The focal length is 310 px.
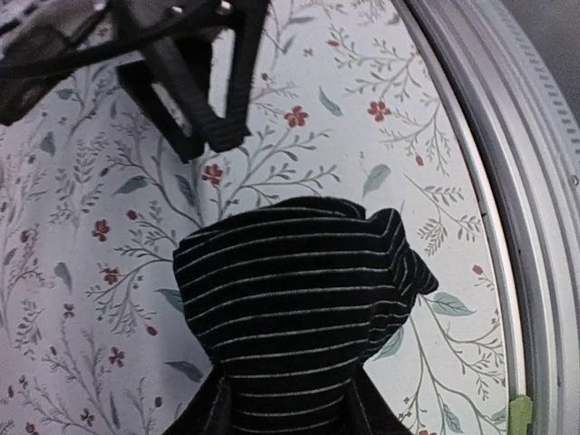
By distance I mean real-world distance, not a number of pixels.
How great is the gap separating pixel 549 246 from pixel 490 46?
0.677 ft

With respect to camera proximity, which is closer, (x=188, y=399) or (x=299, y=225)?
(x=299, y=225)

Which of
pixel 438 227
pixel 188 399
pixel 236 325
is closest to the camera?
pixel 236 325

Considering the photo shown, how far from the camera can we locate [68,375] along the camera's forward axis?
170 mm

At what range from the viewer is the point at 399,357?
16.9 centimetres

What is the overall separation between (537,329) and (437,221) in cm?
12.5

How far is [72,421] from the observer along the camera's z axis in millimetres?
159

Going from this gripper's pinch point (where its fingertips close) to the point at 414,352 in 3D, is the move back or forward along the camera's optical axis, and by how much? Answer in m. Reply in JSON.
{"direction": "forward", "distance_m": 0.076}

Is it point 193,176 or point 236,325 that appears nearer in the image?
point 236,325

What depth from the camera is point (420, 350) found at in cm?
17.0

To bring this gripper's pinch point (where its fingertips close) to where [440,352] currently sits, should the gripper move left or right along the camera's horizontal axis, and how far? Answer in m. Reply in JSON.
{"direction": "right", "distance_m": 0.098}

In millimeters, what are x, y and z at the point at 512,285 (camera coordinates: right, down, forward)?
(176, 57, 193)

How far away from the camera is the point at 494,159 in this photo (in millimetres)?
217

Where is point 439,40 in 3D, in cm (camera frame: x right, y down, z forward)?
(15.1, -17.1, 24.8)

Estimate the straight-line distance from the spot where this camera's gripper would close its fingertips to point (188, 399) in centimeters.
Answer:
11.8

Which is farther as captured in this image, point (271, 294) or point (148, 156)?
point (148, 156)

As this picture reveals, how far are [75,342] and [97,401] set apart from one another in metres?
0.05

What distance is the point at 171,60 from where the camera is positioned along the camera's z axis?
10.7 centimetres

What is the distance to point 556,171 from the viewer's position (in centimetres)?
19.7

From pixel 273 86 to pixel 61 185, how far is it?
0.20 metres

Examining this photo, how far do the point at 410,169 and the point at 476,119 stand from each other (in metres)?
0.10

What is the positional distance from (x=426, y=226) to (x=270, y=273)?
15.3 centimetres

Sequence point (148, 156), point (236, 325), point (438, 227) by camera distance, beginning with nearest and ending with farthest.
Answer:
point (236, 325) < point (438, 227) < point (148, 156)

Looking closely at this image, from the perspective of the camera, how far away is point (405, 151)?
208 mm

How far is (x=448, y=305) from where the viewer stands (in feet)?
0.58

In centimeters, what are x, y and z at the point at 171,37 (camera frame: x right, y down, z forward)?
(-4.7, -7.0, 10.5)

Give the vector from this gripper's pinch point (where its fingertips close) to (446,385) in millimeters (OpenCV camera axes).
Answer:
(103, 60, 68)
